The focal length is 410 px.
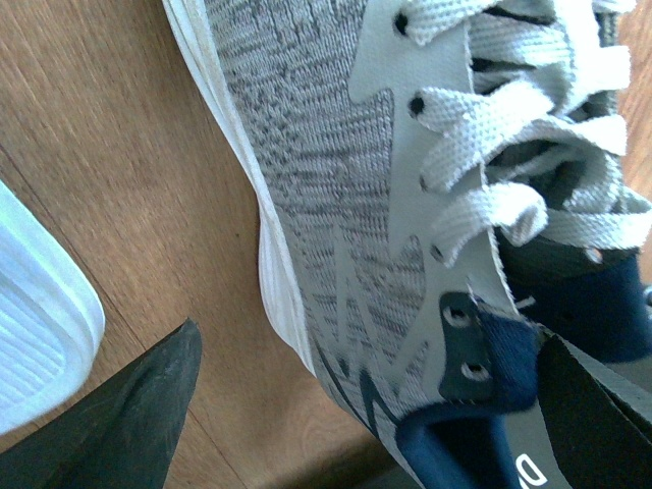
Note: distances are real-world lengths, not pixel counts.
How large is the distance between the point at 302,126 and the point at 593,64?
0.057 meters

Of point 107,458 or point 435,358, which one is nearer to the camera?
point 107,458

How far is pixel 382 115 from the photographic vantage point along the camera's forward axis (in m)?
0.078

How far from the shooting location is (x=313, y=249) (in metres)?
0.111

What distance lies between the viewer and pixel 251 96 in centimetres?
9.7

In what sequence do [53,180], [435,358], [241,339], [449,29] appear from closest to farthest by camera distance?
[449,29], [435,358], [53,180], [241,339]

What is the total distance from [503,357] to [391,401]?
48 mm

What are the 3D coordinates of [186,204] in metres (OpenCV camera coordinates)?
(-0.051, -0.017, 0.149)

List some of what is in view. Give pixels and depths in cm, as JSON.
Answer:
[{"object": "navy collar", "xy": [479, 357], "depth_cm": 8.4}]

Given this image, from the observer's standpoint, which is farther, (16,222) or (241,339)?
(241,339)

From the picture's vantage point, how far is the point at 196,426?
23.2 cm

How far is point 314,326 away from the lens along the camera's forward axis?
131 mm

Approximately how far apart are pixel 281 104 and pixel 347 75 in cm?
2.0

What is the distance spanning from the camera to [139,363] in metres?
0.081

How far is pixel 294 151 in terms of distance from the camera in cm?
9.7

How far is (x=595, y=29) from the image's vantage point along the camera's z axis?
0.231 feet

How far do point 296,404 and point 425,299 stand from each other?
0.679 feet

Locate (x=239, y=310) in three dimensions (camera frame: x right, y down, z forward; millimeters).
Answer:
(-41, 28, 194)
